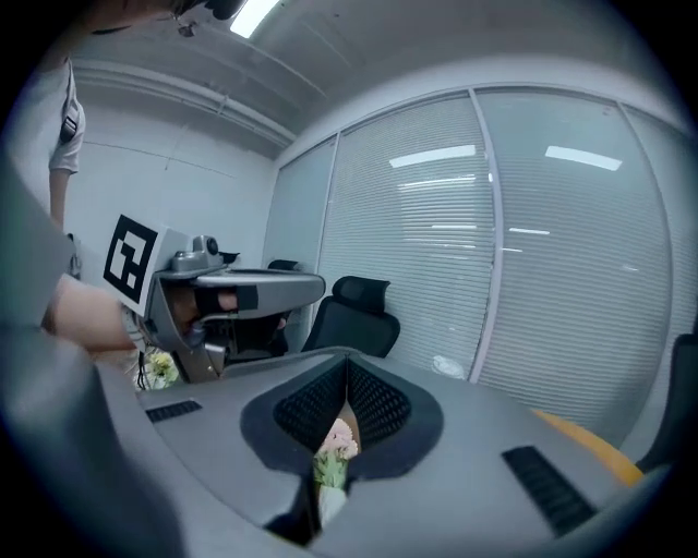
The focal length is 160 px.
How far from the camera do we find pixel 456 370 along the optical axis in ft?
1.116

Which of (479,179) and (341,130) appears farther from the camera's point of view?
(341,130)

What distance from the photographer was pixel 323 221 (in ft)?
3.948

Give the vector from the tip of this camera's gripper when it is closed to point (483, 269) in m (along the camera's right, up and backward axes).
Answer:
(0.579, 0.076, -0.486)

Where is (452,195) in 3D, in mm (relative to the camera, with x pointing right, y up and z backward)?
(495, 387, -681)

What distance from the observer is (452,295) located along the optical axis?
2.200 ft

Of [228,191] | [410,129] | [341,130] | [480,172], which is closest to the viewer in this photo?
[480,172]

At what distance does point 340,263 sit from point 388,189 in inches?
21.75

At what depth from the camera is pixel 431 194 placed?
744 mm

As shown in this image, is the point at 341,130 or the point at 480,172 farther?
the point at 341,130

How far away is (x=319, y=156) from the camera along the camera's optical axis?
1.350 meters

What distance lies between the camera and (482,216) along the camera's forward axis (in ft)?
1.952

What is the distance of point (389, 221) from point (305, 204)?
2.841ft

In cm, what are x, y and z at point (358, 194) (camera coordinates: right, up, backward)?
(5.4, 53.8, -103.2)

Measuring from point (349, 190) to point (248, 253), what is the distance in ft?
4.885

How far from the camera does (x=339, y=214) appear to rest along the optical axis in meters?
1.122

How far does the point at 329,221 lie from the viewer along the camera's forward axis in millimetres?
1174

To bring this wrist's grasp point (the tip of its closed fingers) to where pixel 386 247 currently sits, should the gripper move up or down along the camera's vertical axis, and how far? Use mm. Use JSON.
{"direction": "up", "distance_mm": 203}

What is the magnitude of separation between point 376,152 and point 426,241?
731 millimetres

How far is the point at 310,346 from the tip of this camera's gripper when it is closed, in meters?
0.901

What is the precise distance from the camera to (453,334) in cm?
65.0

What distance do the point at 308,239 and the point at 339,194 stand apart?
439 mm

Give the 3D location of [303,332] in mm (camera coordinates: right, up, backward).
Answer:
(-373, -466, -1255)

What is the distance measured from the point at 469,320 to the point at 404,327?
313 millimetres

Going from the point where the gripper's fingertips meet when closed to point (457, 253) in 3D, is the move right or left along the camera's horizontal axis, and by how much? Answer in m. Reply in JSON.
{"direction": "right", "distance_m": 0.492}

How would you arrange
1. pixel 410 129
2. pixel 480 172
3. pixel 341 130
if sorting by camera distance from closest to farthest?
1. pixel 480 172
2. pixel 410 129
3. pixel 341 130

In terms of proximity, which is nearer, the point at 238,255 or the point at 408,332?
the point at 408,332
